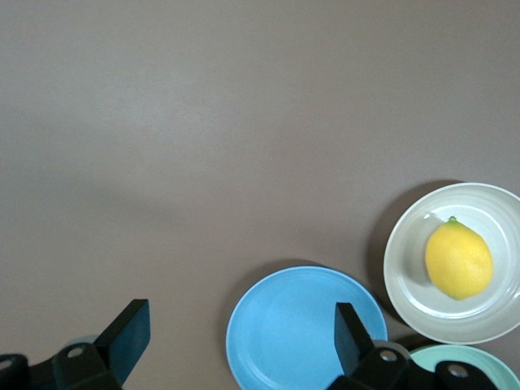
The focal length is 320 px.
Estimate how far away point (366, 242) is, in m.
0.399
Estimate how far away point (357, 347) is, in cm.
11.5
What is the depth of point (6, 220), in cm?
40.1
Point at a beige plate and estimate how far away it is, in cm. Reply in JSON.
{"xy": [496, 216], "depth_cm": 38.1}
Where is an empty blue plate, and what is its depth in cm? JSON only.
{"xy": [301, 328], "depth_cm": 40.5}
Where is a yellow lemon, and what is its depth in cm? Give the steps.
Position in the image: (458, 259)
Endpoints: (434, 285), (482, 238)
Apparent size = sqrt((482 - 434)^2 + (285 - 238)^2) = 67 px
True size ≈ 7.1 cm
Distance = focal length * true size / apparent size = 320 * 7.1 / 67 = 33.9 cm
